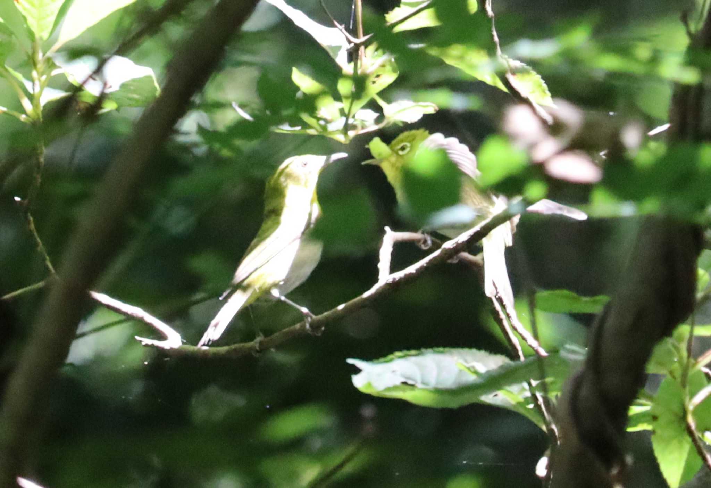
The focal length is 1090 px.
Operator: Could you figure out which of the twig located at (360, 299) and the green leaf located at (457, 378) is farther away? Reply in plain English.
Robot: From the camera's viewpoint, the farther of the twig located at (360, 299) and the green leaf located at (457, 378) is the twig.
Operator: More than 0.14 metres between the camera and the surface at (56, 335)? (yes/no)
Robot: yes
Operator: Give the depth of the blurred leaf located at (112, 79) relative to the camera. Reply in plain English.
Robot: The z-distance from the camera to the blurred leaf located at (112, 79) is 0.483 metres.
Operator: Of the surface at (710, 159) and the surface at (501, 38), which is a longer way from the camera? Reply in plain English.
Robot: Of the pair the surface at (710, 159) and the surface at (501, 38), the one farther out is the surface at (501, 38).
